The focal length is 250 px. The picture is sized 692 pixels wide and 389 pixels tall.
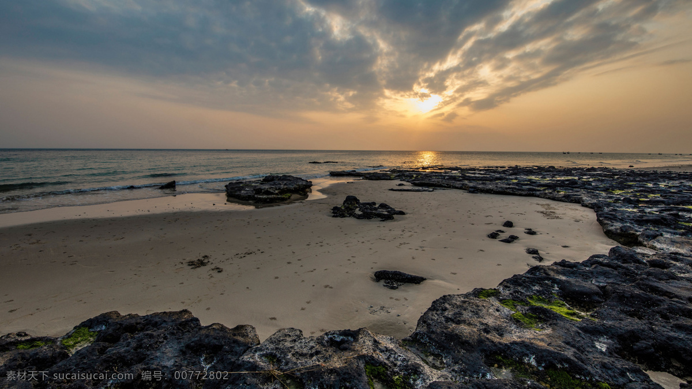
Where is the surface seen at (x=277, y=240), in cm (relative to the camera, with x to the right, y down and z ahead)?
(-211, 142, 779)

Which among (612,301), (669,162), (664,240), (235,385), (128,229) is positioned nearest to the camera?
(235,385)

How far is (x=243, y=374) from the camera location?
2.32 metres

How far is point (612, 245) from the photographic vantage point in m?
6.59

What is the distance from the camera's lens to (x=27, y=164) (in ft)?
119

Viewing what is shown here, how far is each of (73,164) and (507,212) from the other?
52.4 meters

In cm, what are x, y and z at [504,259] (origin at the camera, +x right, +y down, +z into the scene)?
(370, 151, 587)

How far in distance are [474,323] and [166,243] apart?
838 centimetres

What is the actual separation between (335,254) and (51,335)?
504 centimetres

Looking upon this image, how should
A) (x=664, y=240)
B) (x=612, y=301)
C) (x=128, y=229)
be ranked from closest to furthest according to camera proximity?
(x=612, y=301) < (x=664, y=240) < (x=128, y=229)

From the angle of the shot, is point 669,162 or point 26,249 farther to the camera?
point 669,162

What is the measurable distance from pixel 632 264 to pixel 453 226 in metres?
4.44

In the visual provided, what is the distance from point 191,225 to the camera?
9.48 meters

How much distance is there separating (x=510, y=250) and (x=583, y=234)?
3.16 meters

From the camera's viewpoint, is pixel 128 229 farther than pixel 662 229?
Yes

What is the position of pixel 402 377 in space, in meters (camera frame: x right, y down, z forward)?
(0.53, 1.72, 2.36)

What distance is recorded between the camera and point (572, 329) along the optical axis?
2889 mm

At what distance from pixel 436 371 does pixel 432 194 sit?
14.2m

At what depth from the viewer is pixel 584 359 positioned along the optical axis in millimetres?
2434

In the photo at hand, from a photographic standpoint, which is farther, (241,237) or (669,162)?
(669,162)

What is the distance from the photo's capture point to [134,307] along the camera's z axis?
4480mm

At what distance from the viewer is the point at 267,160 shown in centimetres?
5900

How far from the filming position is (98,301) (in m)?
4.64
